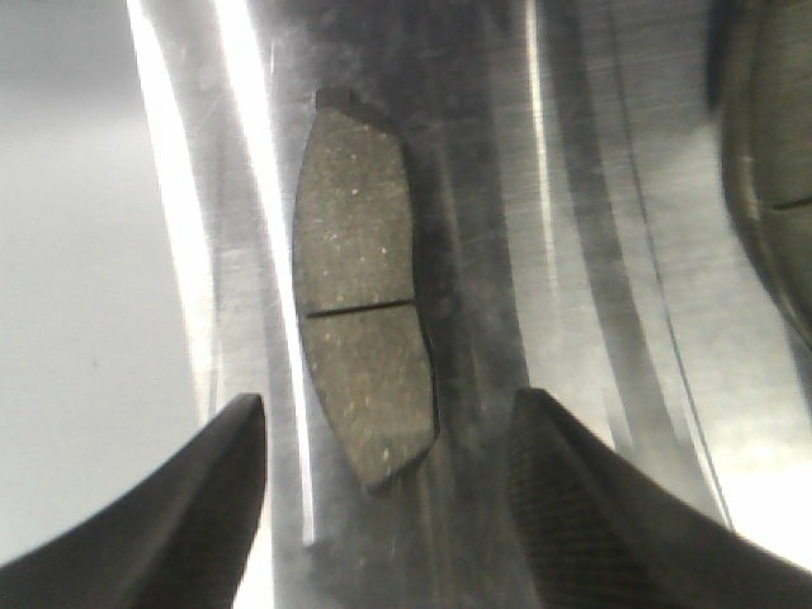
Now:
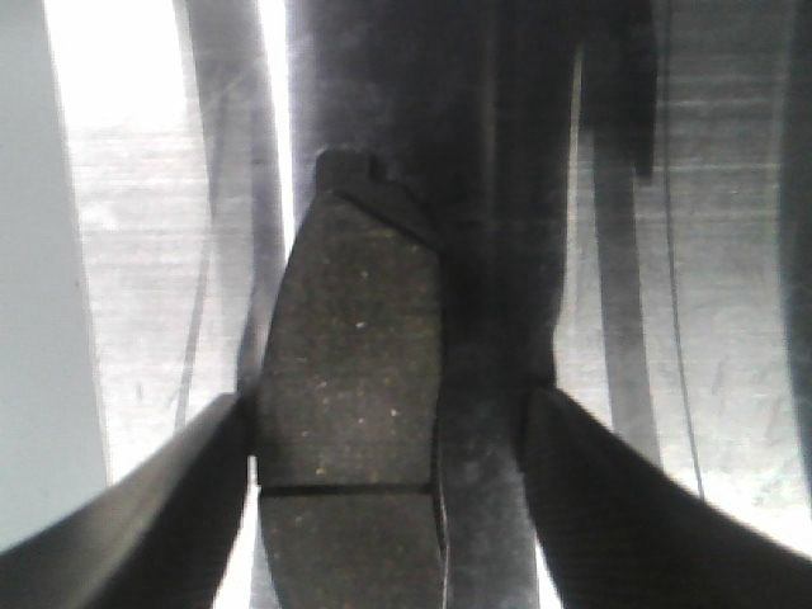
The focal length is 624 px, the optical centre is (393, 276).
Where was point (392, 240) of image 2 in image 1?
[369, 131]
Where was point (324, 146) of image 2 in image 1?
[318, 86]
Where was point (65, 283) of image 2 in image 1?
[148, 205]
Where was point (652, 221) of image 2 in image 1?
[540, 110]
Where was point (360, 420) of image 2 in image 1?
[362, 258]
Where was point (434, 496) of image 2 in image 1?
[419, 311]
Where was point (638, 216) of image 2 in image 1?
[530, 108]
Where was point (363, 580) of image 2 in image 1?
[377, 378]
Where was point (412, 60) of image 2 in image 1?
[370, 25]
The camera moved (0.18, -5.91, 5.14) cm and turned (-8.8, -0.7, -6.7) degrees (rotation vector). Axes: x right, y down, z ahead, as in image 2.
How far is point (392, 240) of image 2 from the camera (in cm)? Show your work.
Match in image 1: (369, 131)
Lens distortion: small
Corrected for the turn = (369, 131) rotated by (8.8, 0.7, 6.7) degrees = (399, 24)
Disparity in y = 24 - 240 = -216 px
Pixels from centre = 24 - 276 = -252 px
Depth = (focal length × move down - pixels from centre × move ahead) / disparity = (624 × (-5.91) - (-252) × 5.14) / (-216) = (-3687.84 - (-1295.28)) / (-216) = -2392.56 / (-216) = 11.1 cm
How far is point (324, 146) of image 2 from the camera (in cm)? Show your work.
Match in image 1: (318, 86)
Lens distortion: small
Corrected for the turn = (318, 86) rotated by (8.8, 0.7, 6.7) degrees = (351, -32)
Disparity in y = -32 - 146 = -178 px
Pixels from centre = -32 - 276 = -308 px
Depth = (focal length × move down - pixels from centre × move ahead) / disparity = (624 × (-5.91) - (-308) × 5.14) / (-178) = (-3687.84 - (-1583.12)) / (-178) = -2104.72 / (-178) = 11.8 cm
